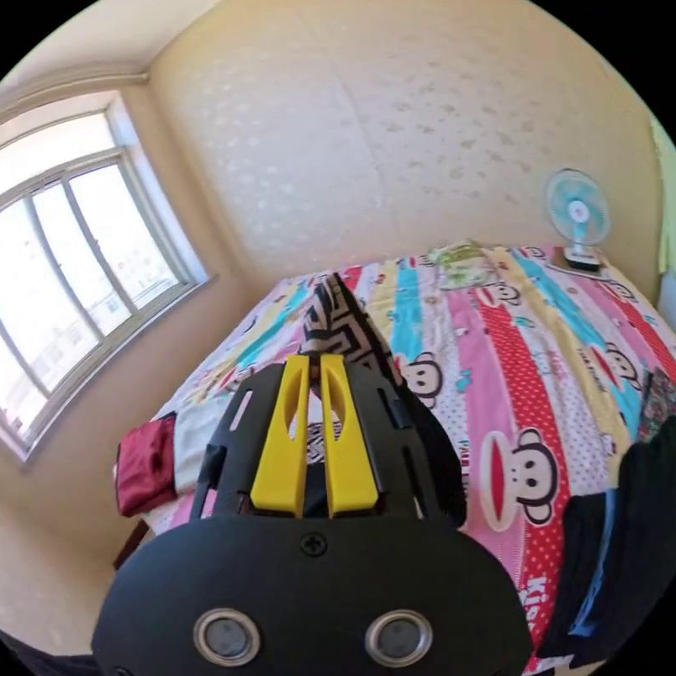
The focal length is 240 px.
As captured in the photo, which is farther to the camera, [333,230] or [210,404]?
[333,230]

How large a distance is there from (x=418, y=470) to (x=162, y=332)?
161.0 centimetres

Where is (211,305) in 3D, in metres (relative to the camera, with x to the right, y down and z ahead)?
(-0.904, -0.250, 1.545)

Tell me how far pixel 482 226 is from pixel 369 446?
144.4 cm

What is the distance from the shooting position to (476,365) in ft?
1.892

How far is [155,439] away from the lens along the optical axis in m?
0.550

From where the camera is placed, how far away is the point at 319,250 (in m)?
1.501

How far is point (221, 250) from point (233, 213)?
0.306 meters

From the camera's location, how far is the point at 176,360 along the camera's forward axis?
1.284m

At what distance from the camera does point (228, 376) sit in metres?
0.861

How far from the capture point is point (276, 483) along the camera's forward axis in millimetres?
57

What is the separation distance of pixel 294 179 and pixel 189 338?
121.7cm

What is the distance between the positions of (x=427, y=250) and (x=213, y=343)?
59.93 inches

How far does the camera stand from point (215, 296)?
158.4 centimetres

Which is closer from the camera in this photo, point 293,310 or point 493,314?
point 493,314

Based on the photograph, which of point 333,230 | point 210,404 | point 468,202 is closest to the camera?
point 210,404

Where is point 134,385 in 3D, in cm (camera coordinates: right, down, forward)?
(-117.7, 25.1, 103.1)

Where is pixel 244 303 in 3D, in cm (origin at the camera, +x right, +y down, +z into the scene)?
(-74.2, -28.4, 178.8)

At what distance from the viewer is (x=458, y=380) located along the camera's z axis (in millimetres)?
556

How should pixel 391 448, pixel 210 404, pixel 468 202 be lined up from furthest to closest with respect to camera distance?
pixel 468 202 → pixel 210 404 → pixel 391 448

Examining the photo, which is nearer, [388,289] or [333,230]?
[388,289]

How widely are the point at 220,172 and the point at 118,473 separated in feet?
6.012

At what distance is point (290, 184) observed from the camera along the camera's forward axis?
1.281 metres
